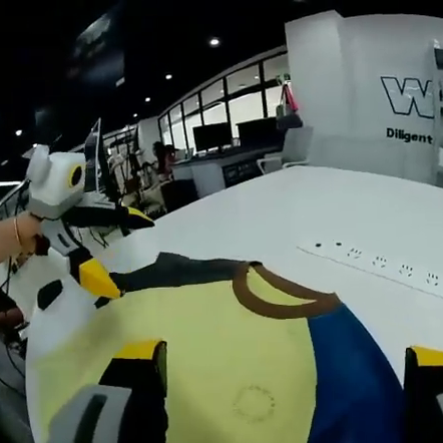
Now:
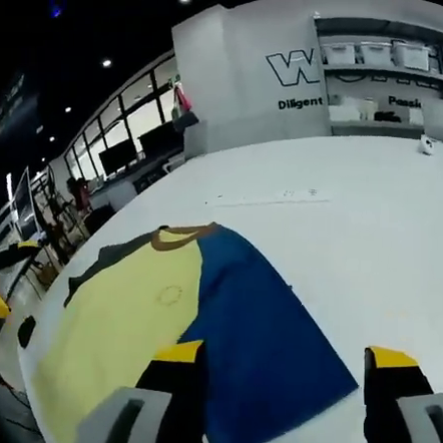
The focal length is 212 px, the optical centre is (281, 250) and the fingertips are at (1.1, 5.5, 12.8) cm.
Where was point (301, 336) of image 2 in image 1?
out of view
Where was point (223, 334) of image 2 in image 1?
out of view
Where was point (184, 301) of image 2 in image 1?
[279, 430]
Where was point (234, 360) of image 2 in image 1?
out of view
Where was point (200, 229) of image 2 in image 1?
[313, 298]
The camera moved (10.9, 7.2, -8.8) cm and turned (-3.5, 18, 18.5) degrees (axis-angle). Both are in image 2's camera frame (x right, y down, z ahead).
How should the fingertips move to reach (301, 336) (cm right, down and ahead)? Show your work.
In image 1: out of view, so can't triangulate
Depth by eye ≈ 15.8 cm
Right of the camera ≈ 1.5 cm
Down from the camera ≈ 6.8 cm
From the fingertips = (right, down, depth) − fingertips = (1.5, 6.8, 15.8) − (1.1, 5.5, 12.8) = (0.4, 1.3, 3.0) cm
Between the fingers? no
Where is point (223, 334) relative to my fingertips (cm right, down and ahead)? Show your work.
In image 1: out of view, so can't triangulate
Depth by eye ≈ 16.6 cm
Right of the camera ≈ -5.0 cm
Down from the camera ≈ 7.1 cm
From the fingertips = (right, down, depth) − fingertips = (-5.0, 7.1, 16.6) − (1.1, 5.5, 12.8) = (-6.1, 1.6, 3.8) cm
Between the fingers? no
